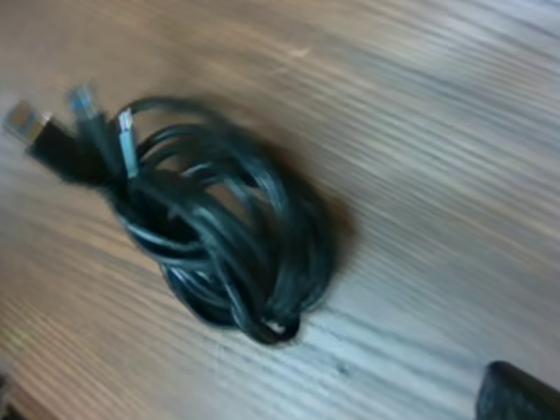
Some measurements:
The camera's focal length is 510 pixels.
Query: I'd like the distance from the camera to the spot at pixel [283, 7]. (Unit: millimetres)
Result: Roughly 204 millimetres.
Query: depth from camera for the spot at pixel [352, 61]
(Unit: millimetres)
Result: Depth: 198 millimetres.
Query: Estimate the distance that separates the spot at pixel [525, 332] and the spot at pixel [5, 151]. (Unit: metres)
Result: Just about 0.281 metres.
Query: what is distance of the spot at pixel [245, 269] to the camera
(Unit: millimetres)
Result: Close to 191 millimetres.
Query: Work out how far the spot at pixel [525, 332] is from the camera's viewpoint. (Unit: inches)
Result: It's about 7.6 inches away.
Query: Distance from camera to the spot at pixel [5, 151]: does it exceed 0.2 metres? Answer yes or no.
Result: Yes
